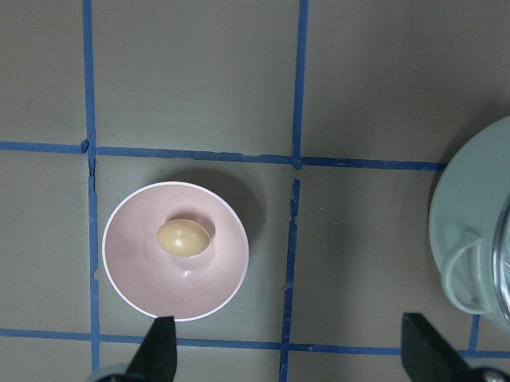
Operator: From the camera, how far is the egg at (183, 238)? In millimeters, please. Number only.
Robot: 405
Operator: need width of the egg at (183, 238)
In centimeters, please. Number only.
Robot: 5.8
